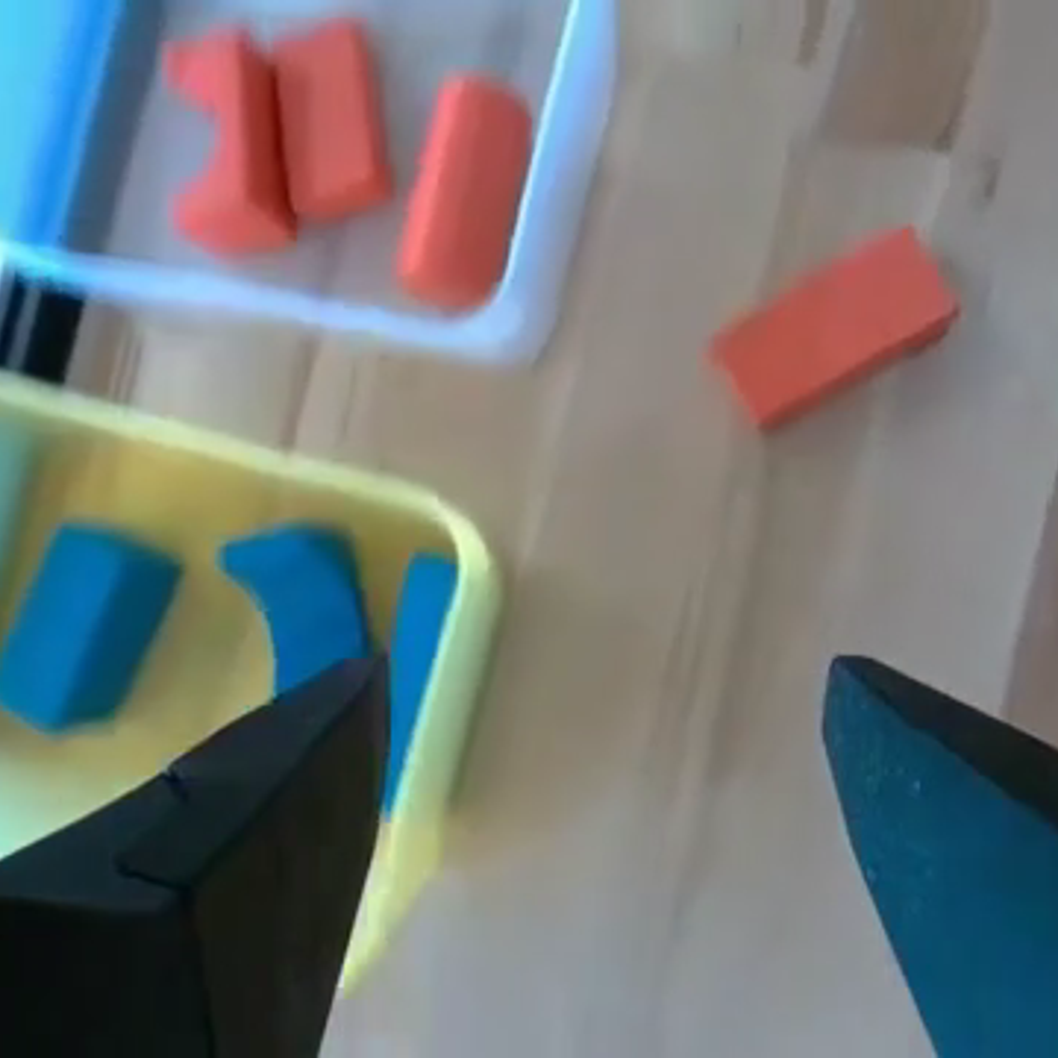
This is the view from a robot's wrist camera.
The depth of the yellow tray is 31.0 centimetres.
The longest measurement of the red-orange bar is around 6.1 centimetres.
The physical width of the red-orange bar comes out to 3.2 centimetres.
From the lens, the red-orange bar is about 25.3 centimetres away.
